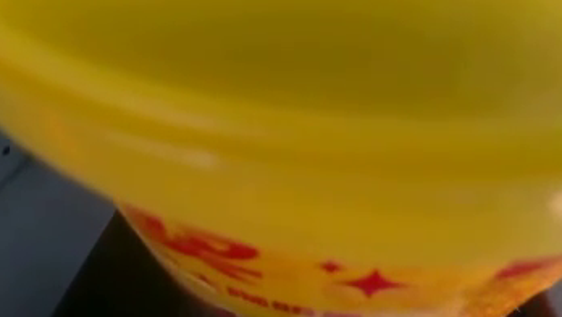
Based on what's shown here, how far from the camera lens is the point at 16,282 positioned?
284mm

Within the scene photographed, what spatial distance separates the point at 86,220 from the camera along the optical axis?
0.30 m

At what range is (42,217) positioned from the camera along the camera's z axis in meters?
0.30

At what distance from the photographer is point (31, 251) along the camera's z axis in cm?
29.2

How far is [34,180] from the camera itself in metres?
0.31

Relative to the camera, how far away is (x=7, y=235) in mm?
296
